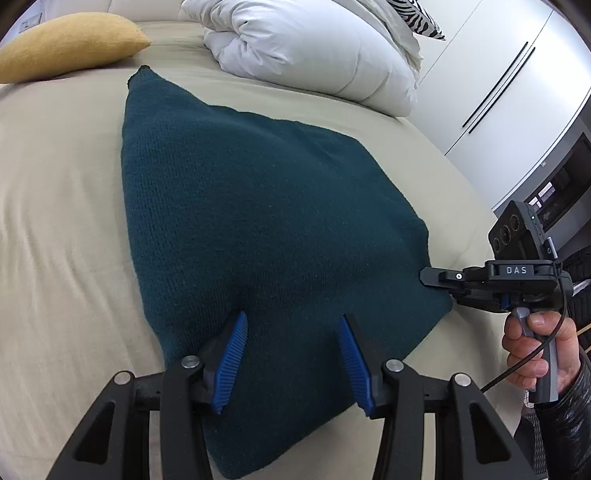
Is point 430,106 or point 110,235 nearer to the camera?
point 110,235

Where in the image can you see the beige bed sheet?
[47,219]

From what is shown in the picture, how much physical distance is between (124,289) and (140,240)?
2.9 centimetres

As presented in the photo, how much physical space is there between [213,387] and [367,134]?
46.4 cm

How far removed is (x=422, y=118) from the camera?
4.477 ft

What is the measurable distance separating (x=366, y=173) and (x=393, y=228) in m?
0.078

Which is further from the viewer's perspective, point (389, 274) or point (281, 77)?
point (281, 77)

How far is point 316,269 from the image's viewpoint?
137 mm

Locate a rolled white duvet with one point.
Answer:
(302,42)

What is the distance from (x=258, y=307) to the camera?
11.4 cm

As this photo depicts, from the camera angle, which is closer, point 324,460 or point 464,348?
point 324,460

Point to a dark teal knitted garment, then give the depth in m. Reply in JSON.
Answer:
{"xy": [251, 203], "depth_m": 0.129}

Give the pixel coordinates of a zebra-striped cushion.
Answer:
(409, 7)

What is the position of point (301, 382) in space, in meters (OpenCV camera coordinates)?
(0.003, 0.070, 0.104)

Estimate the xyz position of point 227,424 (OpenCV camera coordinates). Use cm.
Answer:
(-3.0, 8.0, 7.9)

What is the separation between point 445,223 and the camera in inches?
14.09

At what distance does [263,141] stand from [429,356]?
0.222 metres

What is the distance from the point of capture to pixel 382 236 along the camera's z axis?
0.189 metres

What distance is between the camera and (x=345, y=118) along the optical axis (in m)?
0.416

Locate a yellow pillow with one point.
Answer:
(63, 46)

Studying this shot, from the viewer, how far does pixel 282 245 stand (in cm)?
13.1

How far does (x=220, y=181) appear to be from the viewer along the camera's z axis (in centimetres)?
12.4
